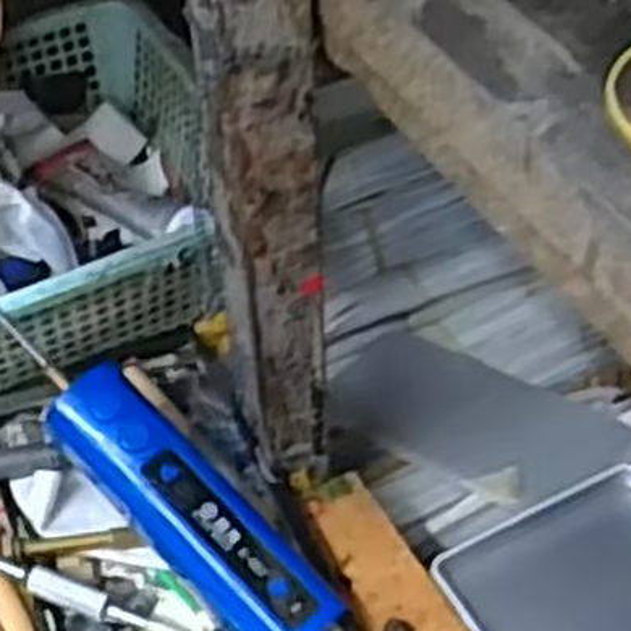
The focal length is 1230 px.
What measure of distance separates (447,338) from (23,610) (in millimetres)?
310

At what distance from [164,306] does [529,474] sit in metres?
0.186

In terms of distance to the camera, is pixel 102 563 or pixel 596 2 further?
pixel 102 563

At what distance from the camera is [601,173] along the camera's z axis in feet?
0.927

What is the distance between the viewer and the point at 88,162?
598mm

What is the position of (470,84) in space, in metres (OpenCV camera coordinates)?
(0.037, -0.056, 0.311)

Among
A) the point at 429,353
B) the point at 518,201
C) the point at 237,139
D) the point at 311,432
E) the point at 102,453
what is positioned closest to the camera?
the point at 518,201

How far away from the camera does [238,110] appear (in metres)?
0.381

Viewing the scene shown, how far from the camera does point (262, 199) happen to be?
0.406 metres

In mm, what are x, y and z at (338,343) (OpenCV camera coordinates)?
(12, 15, 666)

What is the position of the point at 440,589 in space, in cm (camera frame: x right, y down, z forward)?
(4.8, 10.5, 47.2)

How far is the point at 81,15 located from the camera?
61.8 centimetres

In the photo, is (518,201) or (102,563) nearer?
(518,201)

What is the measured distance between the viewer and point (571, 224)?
293mm

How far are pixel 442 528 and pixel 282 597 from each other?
0.528 feet

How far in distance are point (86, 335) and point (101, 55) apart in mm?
172

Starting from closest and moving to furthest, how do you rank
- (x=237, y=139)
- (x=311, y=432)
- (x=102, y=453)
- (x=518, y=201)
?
(x=518, y=201) < (x=237, y=139) < (x=102, y=453) < (x=311, y=432)

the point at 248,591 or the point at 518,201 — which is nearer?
the point at 518,201

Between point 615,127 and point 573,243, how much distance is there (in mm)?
28

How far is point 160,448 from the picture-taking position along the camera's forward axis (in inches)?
17.41

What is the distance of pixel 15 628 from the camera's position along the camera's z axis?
443 millimetres

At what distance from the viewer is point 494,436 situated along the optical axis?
0.599m

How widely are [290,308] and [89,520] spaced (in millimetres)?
120
